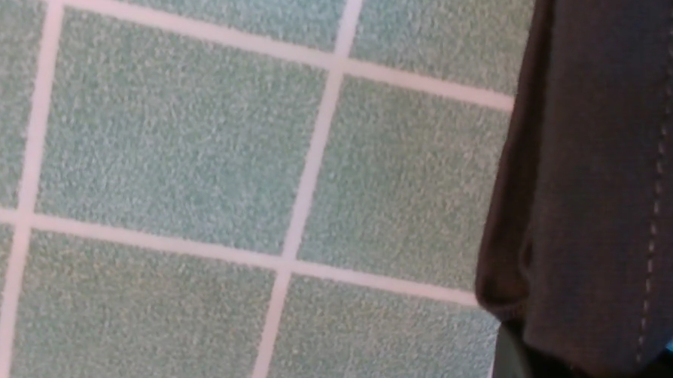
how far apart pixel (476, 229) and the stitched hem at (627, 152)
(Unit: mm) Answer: Approximately 36 mm.
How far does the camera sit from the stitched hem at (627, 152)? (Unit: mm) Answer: Close to 105 mm.
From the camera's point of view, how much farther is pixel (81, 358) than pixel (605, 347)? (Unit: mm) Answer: 21 mm.
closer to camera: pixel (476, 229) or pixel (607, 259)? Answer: Pixel (607, 259) is nearer.
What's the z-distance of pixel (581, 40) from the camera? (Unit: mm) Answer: Approximately 108 mm.
